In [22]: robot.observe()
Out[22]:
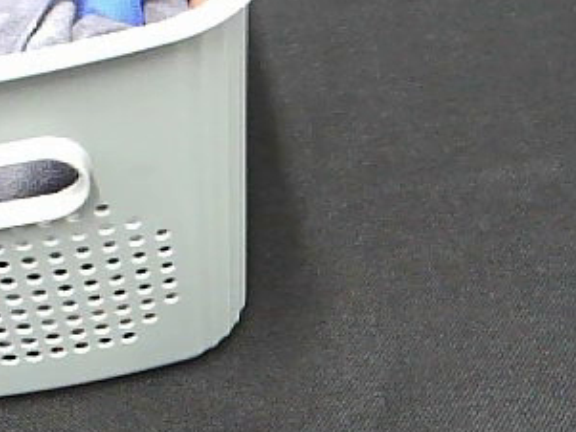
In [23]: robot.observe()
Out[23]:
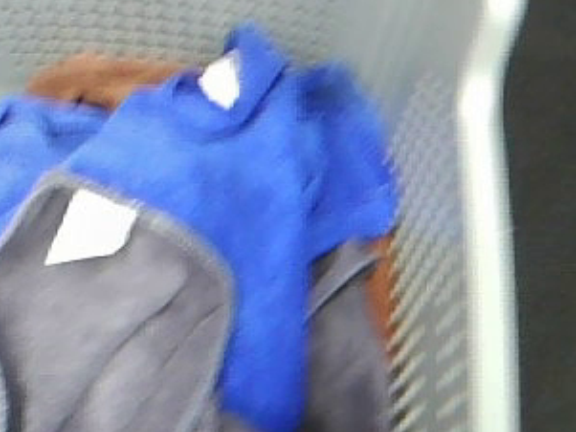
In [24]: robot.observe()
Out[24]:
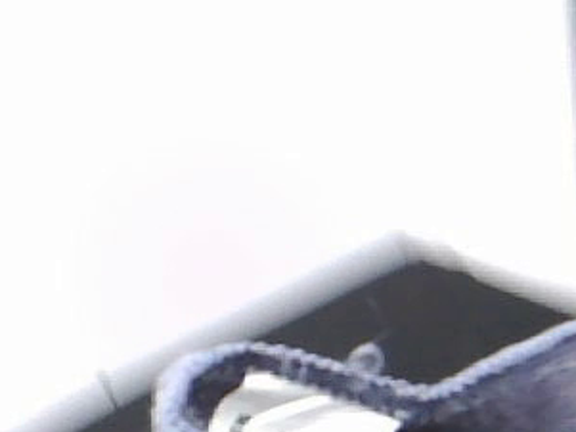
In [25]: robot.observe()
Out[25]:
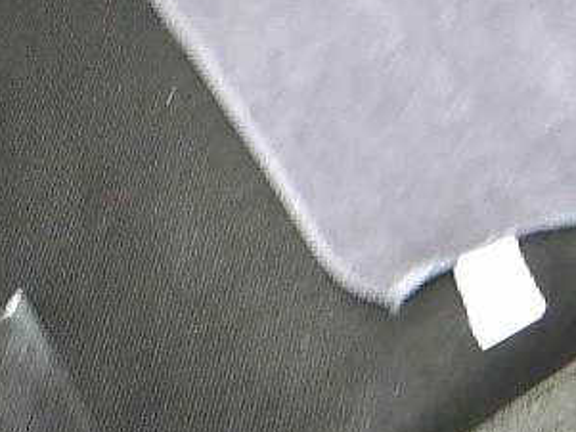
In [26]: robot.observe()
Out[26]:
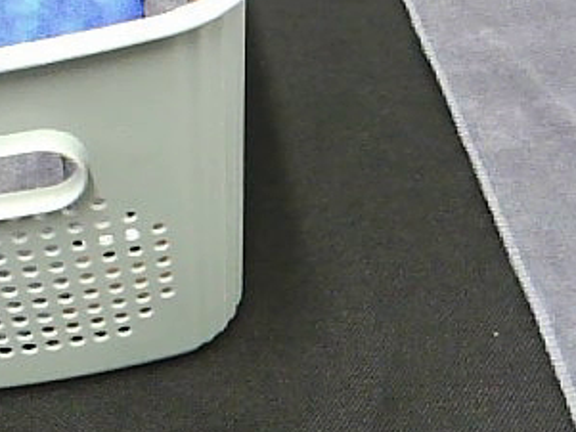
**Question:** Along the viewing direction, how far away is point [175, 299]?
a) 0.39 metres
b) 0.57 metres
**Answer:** a

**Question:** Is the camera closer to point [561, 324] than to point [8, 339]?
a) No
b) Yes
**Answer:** a

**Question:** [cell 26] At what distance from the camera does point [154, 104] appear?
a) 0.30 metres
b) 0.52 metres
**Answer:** a

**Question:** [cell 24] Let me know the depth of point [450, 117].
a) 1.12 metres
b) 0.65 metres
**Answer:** a

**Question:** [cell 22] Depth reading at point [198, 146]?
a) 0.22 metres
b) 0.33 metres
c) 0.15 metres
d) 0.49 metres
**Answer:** b

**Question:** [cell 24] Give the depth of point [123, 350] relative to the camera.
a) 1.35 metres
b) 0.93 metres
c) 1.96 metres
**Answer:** b

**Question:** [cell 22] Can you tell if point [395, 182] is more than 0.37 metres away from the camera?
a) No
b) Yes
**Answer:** b

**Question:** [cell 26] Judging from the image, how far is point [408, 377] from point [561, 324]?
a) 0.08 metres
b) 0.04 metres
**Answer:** a

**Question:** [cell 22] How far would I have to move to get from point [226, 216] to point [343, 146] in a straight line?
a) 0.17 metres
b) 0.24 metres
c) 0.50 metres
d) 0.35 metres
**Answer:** a

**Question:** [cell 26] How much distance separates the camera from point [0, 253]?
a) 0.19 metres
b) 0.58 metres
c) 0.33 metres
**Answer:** c

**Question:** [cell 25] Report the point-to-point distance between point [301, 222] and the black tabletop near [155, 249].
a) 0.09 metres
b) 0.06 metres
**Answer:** b

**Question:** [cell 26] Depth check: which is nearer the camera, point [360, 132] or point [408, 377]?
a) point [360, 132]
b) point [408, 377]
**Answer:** b

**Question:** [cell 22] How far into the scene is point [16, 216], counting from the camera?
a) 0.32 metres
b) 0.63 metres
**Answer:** a

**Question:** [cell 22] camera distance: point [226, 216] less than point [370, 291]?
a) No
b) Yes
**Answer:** b

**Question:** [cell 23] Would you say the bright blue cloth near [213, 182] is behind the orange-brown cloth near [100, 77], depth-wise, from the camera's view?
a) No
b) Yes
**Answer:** a

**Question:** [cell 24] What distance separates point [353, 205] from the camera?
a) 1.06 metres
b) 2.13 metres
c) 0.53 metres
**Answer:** a

